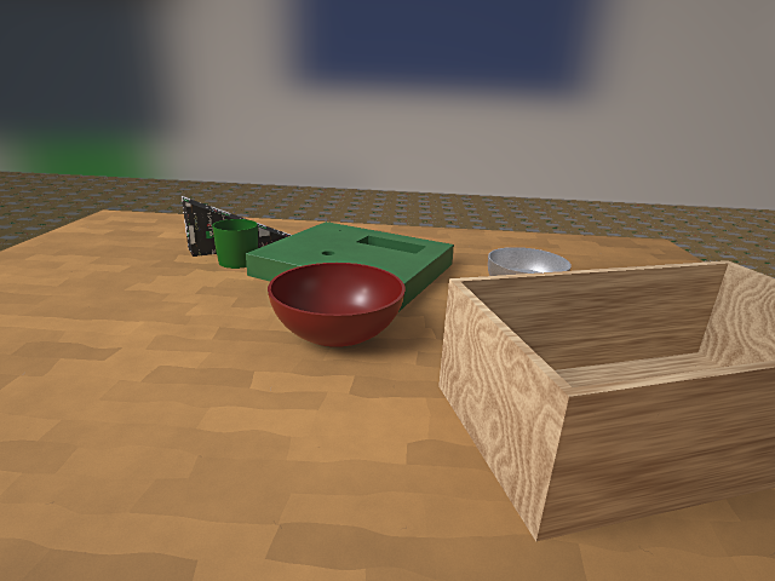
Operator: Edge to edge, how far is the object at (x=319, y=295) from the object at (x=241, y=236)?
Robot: 153 mm
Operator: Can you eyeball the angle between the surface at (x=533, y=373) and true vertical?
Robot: 1 degree
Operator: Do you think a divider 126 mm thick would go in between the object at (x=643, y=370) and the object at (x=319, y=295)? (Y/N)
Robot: N
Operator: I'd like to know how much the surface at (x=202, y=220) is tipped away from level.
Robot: 90 degrees
